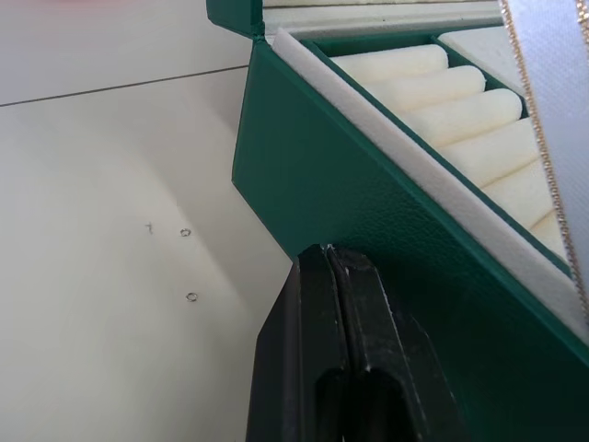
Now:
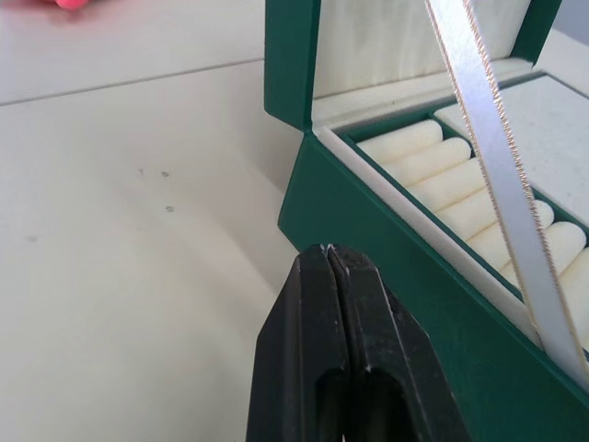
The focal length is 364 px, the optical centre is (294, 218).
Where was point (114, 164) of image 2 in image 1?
[100, 212]
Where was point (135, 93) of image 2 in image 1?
[139, 100]
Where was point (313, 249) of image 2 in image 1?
on the gripper
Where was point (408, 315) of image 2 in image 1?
on the gripper
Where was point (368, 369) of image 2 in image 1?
on the gripper
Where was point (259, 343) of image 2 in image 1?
on the gripper
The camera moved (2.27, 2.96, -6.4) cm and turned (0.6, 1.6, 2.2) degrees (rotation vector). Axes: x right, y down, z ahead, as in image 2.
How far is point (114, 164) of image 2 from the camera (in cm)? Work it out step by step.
Match in image 1: (100, 212)
Lens distortion: small
Without the rotation = (100, 212) rotated by (-0.6, -1.6, -2.2) degrees = (87, 224)
Shift in y = 224 - 164 = 60 px
Pixels from centre = 224 - 218 = 6 px
Depth = (focal length × move down - pixels from centre × move ahead) / shift = (364 × 2.96 - 6 × (-6.4)) / 60 = (1077.44 - (-38.4)) / 60 = 1115.84 / 60 = 18.6 cm
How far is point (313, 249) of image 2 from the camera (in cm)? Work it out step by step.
Match in image 1: it moves with the camera, so can't triangulate
Estimated depth ≈ 8.5 cm
